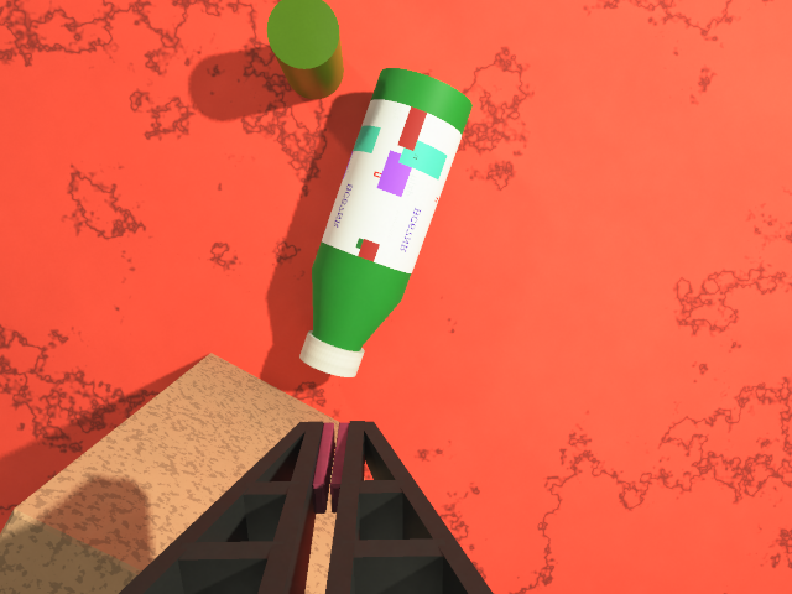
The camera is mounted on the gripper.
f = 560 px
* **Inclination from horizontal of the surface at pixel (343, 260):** 26°
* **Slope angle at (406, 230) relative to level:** 33°
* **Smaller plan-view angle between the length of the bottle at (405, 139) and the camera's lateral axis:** 70°
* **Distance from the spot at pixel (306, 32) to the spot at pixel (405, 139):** 6.0 centimetres
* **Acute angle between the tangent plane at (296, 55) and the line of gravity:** 90°
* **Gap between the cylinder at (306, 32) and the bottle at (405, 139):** 1.9 centimetres
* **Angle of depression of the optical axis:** 83°
